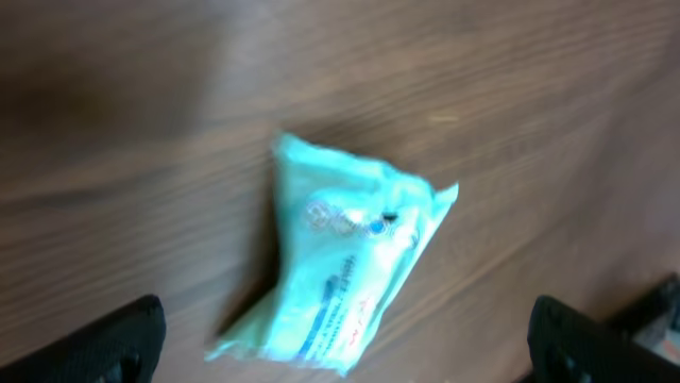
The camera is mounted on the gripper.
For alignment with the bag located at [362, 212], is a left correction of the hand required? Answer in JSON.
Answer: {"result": false}
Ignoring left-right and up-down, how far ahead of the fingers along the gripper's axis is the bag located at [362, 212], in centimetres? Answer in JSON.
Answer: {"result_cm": 6.8}
